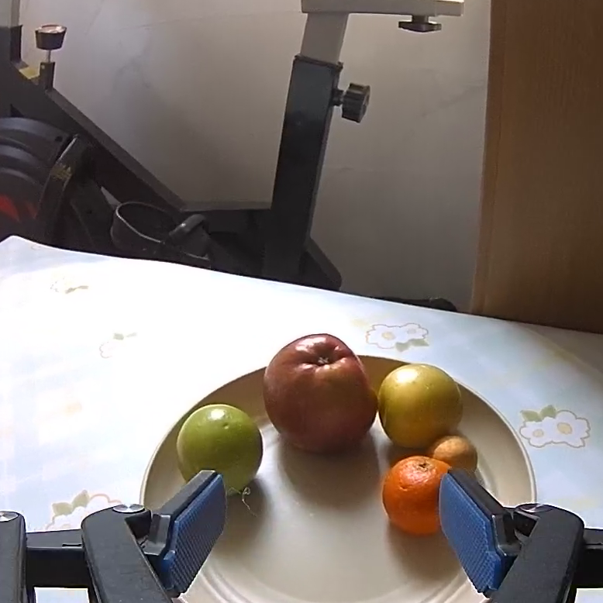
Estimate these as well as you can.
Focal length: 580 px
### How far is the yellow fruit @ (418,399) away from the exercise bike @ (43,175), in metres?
0.868

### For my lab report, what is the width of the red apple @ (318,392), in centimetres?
5.7

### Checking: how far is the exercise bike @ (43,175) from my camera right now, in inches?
35.0

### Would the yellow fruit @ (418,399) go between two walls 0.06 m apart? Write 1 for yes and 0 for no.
1

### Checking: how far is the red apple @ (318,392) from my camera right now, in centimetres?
29.3

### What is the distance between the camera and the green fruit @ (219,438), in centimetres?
27.7

